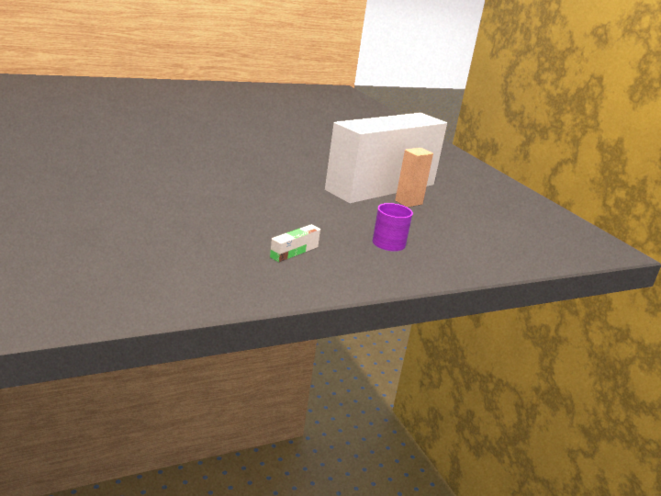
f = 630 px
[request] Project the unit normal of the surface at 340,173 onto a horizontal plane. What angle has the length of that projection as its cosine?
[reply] 0°
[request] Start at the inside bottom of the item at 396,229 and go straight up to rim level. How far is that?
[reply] 3 cm
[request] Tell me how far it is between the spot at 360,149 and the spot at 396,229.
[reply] 12 cm
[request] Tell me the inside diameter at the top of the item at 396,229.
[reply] 3 cm
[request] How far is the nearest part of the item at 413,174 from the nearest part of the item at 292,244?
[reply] 16 cm
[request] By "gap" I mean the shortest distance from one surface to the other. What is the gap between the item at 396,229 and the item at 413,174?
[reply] 9 cm
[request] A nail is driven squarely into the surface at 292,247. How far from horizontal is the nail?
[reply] 0°
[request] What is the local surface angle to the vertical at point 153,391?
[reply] 0°
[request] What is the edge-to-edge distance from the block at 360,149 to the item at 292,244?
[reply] 12 cm
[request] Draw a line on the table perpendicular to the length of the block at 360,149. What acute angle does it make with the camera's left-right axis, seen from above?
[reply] 45°
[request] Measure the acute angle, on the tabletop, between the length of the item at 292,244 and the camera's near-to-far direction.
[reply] 37°
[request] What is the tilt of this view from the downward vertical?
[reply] 64°
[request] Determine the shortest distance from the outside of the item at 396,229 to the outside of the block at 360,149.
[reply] 8 cm
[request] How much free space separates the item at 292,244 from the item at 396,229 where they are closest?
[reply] 6 cm
